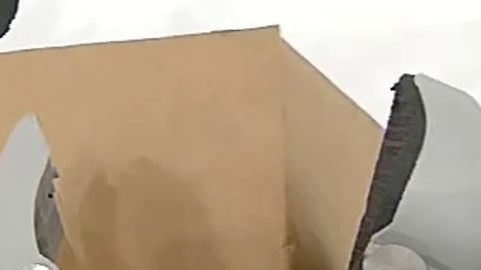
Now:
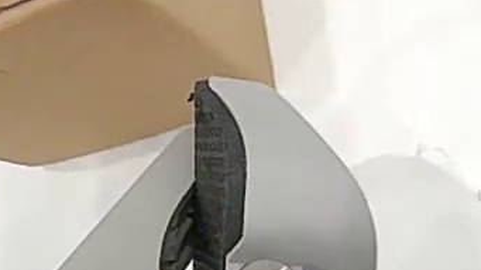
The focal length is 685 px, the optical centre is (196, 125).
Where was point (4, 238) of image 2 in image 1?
out of view
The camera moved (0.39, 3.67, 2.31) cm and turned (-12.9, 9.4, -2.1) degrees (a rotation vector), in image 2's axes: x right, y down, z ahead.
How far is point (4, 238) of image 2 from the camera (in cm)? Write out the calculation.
Same point in image 1: out of view, so can't triangulate
Estimated depth ≈ 21.0 cm
